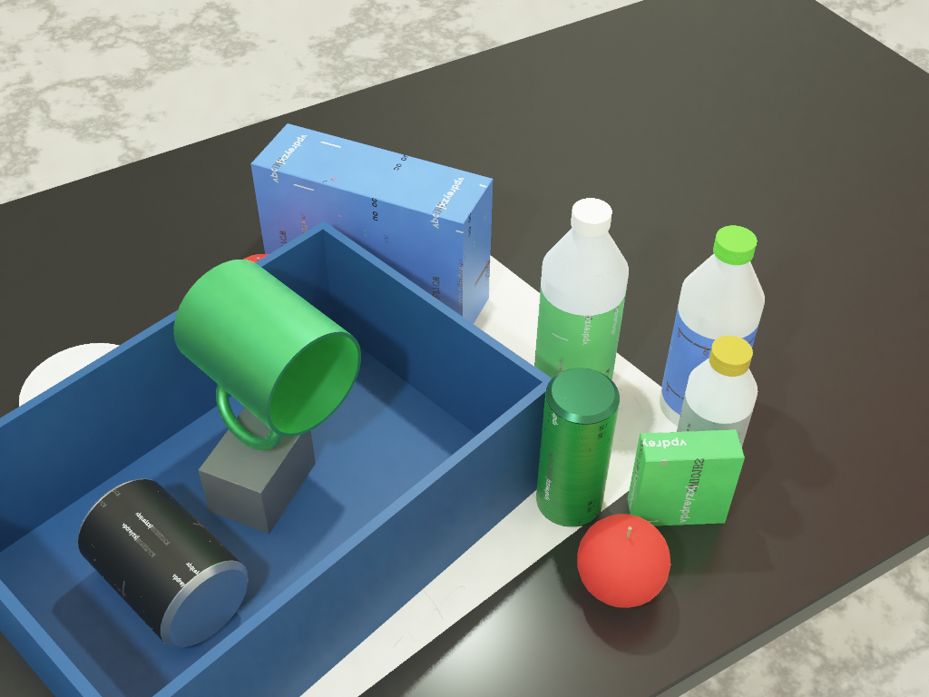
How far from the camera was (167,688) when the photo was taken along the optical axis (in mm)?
664

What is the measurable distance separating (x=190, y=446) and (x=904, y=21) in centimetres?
267.1

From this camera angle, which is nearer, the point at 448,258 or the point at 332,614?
the point at 332,614

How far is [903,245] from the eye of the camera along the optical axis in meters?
1.122

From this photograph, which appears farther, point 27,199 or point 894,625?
point 894,625

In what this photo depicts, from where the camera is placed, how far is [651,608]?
840 mm

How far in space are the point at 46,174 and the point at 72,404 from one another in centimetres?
185.6

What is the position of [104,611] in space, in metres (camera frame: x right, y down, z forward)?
(-0.264, 0.193, 0.830)

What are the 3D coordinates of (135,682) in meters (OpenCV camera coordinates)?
(-0.230, 0.233, 0.792)

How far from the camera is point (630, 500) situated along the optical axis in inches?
35.25

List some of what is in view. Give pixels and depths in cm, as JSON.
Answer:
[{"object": "bottle", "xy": [712, 311], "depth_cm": 86.0}, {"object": "box", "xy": [381, 210], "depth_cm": 94.8}]

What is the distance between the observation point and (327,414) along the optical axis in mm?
851

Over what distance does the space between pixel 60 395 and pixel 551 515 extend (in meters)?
0.379

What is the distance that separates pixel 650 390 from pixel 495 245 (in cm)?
23.1

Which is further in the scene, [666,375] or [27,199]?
[27,199]

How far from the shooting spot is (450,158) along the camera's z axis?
121.4cm

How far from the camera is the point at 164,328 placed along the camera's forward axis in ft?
2.853

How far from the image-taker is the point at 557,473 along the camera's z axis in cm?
84.1
